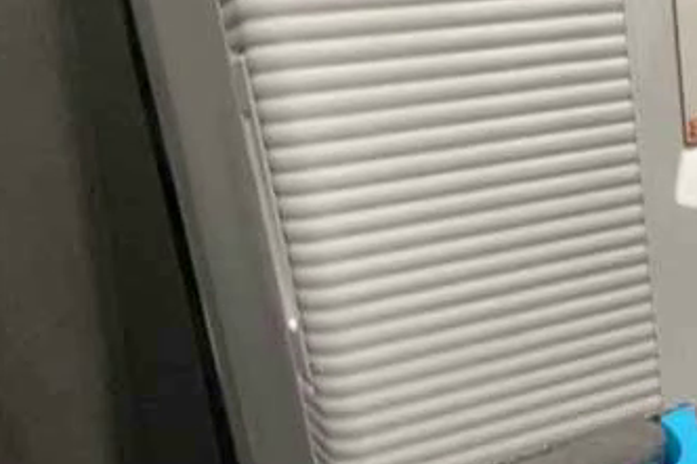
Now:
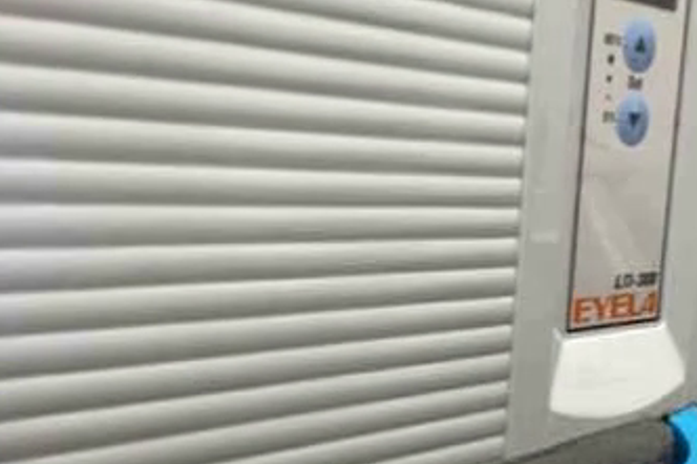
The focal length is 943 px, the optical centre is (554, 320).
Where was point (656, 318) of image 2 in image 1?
out of view
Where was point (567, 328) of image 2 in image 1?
[685, 143]
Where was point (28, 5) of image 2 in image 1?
out of view
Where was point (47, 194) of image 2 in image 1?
[318, 88]
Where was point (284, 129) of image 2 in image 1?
[446, 27]
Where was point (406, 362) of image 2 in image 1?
[557, 175]
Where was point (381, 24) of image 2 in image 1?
out of view
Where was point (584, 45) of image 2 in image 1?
out of view
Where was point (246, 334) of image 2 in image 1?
[445, 162]
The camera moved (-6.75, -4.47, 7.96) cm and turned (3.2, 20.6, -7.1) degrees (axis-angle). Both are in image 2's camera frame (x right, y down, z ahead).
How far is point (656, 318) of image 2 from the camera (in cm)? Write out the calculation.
Same point in image 1: out of view, so can't triangulate
Depth ≈ 25.9 cm
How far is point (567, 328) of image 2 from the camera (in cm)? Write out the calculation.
Same point in image 1: (685, 143)
Lens distortion: small
With the camera's turn undone = (685, 143) rotated by (-3.2, -20.6, 7.1) degrees = (361, 192)
Shift in x = 361 − 567 = -206 px
Pixels from centre = 361 − 554 = -193 px
Depth = (focal length × move right − pixels from centre × move ahead) ÷ shift = (943 × (-6.75) − (-193) × 7.96) ÷ (-206) = (-6365.25 − (-1536.28)) ÷ (-206) = -4828.97 ÷ (-206) = 23.4 cm
